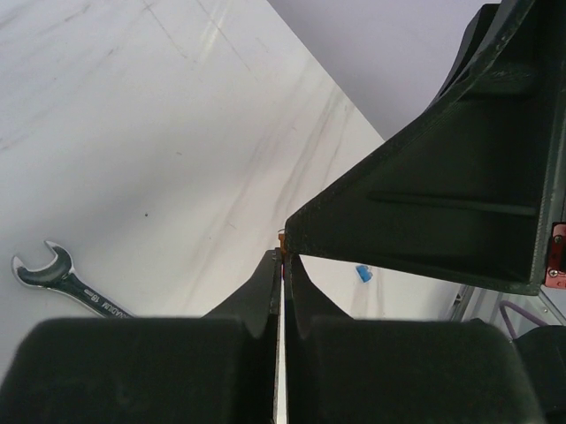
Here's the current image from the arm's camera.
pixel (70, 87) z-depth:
32 centimeters
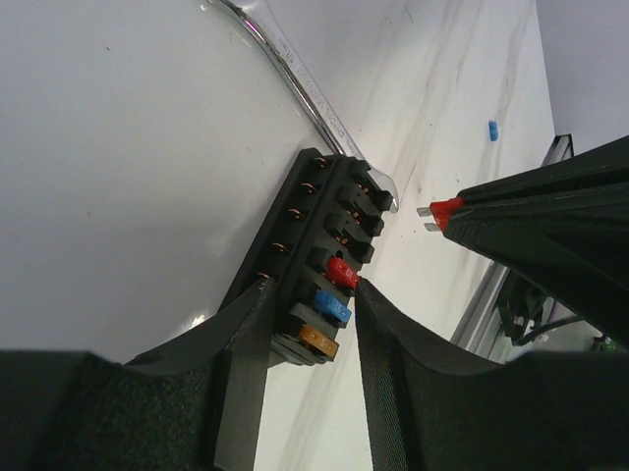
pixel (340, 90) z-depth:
22 centimeters
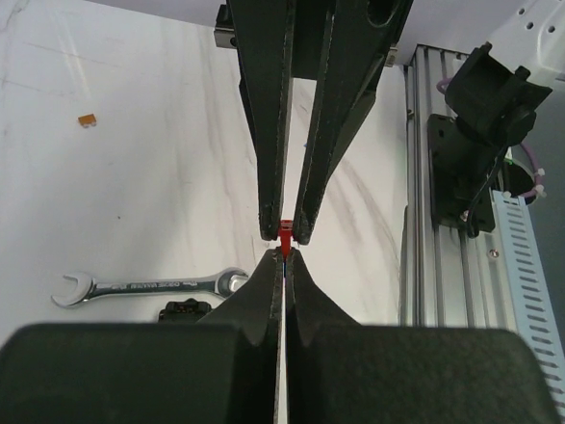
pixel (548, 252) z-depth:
42 centimeters
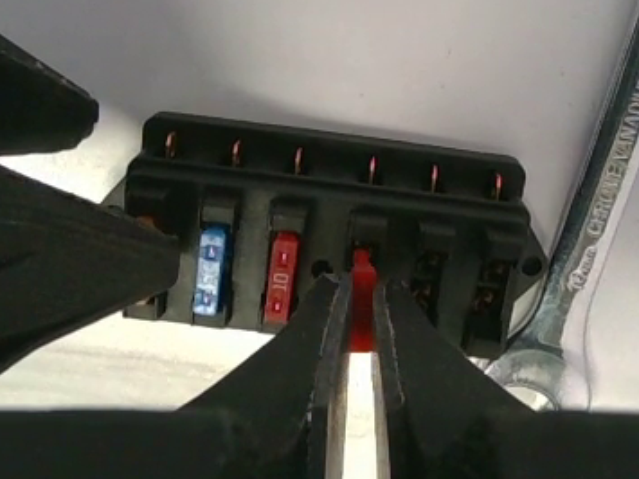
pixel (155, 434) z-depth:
4 centimeters
